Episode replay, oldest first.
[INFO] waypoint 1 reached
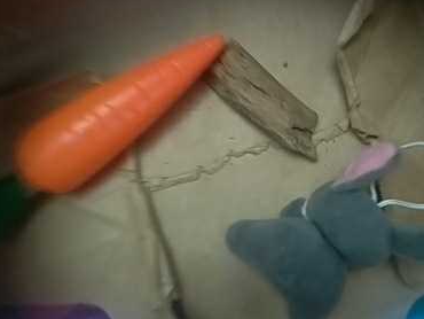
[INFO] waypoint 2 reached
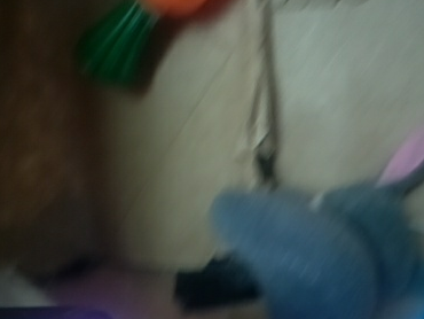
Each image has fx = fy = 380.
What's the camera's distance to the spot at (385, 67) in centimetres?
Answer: 13.2 cm
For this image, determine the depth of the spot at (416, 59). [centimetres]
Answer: 12.7 cm
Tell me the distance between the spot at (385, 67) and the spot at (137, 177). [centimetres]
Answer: 11.3 cm
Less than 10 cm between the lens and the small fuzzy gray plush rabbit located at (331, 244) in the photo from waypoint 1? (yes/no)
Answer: no
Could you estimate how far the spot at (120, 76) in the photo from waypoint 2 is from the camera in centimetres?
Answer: 15.8 cm
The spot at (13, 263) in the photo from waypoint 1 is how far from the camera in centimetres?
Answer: 18.3 cm
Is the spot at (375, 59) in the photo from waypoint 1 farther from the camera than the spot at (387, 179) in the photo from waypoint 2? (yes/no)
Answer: yes
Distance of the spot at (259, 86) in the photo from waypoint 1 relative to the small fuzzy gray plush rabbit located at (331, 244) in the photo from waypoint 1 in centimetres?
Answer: 8.0 cm
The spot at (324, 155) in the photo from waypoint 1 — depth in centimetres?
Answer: 18.5 cm
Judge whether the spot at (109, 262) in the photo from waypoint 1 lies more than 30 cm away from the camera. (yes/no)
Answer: no
